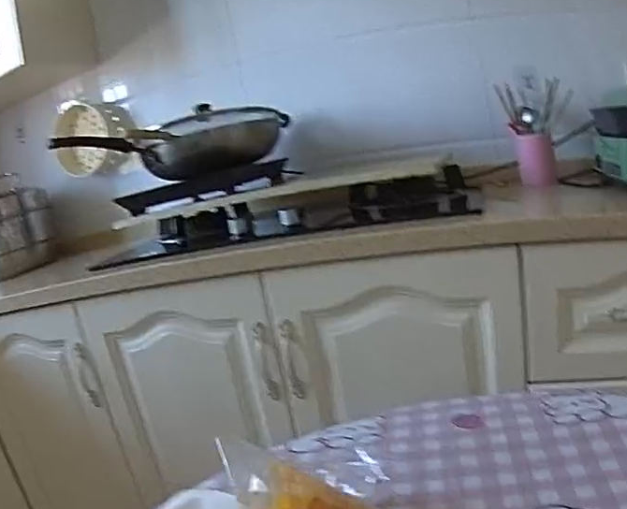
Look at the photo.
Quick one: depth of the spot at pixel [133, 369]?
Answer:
1.056 meters
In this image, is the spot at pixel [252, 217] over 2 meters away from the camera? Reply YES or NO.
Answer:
NO
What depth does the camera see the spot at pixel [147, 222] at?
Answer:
1.625 meters
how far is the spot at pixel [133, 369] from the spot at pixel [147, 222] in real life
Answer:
0.663 meters
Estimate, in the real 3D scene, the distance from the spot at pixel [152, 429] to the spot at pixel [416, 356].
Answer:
0.556 meters
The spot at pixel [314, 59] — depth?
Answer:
1.399 meters
